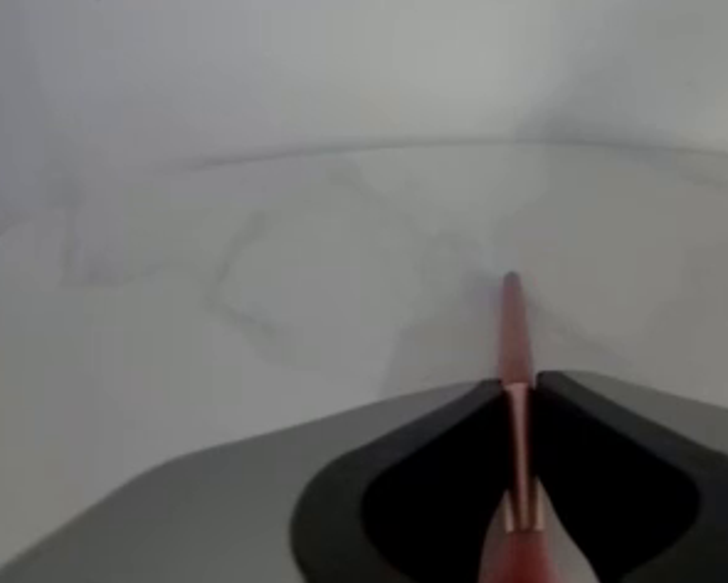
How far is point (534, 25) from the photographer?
16.4 cm

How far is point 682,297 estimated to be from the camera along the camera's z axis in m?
0.115

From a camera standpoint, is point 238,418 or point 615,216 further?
point 615,216

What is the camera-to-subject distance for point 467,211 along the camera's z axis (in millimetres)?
173

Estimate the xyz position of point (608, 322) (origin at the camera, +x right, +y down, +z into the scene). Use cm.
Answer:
(8.8, 1.6, 11.9)

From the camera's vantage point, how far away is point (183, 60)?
0.263 meters

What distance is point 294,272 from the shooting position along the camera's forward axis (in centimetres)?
16.6

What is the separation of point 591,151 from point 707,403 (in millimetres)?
166

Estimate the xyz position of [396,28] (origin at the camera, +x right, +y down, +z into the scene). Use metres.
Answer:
(0.010, -0.160, 0.195)

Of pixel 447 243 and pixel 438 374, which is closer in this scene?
pixel 438 374

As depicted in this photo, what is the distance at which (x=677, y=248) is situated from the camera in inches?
5.13

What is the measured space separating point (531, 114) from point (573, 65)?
0.140ft

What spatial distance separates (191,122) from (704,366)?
1.233 ft

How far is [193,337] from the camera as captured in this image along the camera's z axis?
0.153 meters

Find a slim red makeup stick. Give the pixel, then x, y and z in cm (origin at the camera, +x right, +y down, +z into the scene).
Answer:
(512, 329), at (5.0, 1.5, 12.5)

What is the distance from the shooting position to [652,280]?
0.124 m

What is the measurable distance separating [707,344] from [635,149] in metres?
0.154

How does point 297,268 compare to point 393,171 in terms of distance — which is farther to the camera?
point 393,171
